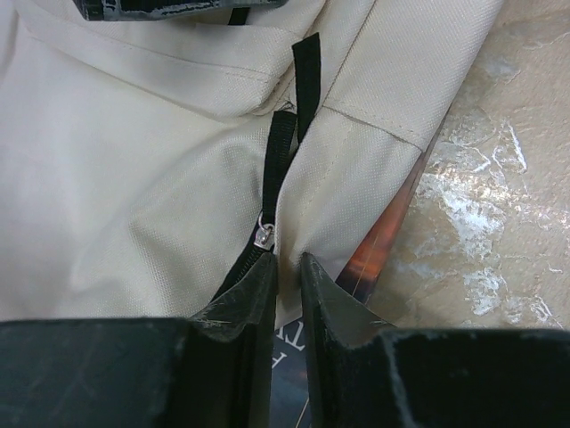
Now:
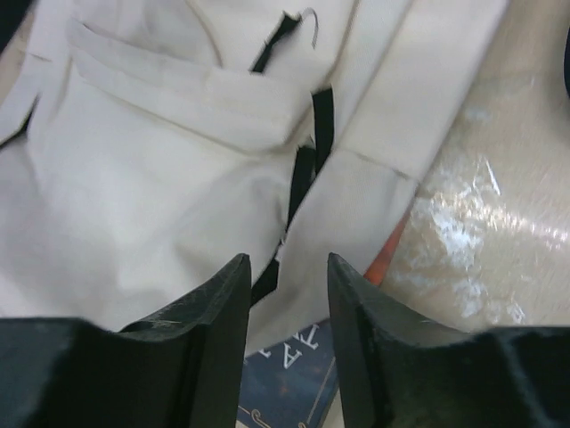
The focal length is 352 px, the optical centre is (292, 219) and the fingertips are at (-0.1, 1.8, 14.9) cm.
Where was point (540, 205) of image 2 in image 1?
out of view
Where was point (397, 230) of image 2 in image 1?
[396, 209]
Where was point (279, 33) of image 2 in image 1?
out of view
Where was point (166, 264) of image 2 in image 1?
[125, 251]
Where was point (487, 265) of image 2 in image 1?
[507, 253]
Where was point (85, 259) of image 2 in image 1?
[35, 246]
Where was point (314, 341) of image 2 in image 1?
[301, 343]
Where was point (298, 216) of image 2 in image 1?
[282, 193]
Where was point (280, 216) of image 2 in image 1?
[256, 192]
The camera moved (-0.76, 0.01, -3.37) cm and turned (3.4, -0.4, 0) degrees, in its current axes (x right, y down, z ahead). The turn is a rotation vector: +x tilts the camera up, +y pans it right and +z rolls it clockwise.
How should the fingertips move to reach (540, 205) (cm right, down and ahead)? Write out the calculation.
Same point in image 1: out of view, so can't triangulate
Depth ≈ 18.0 cm
Right of the camera ≈ 12.9 cm
Down from the camera ≈ -0.7 cm
From the fingertips = (right, down, depth) − fingertips = (12.9, -0.7, 18.0) − (-0.1, 1.8, 14.9) = (13.0, -2.5, 3.1) cm
Between the fingers? no
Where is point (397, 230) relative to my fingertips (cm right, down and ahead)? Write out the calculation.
Same point in image 1: (396, 209)
Lens distortion: small
With the camera's turn undone = (396, 209) rotated by (-3.4, 0.4, 0) degrees = (399, 230)
Parallax in x = 399 − 397 = 2 px, too small to triangulate
Depth ≈ 19.4 cm
Right of the camera = (x − centre x) × depth ÷ focal length = (397 − 292) × 19.4 ÷ 352 = 5.8 cm
Down from the camera = (y − centre y) × depth ÷ focal length = (230 − 219) × 19.4 ÷ 352 = 0.6 cm
From the fingertips = (right, down, depth) − fingertips = (5.8, 0.6, 19.4) − (-0.1, 1.8, 14.9) = (5.9, -1.2, 4.5) cm
Between the fingers? no
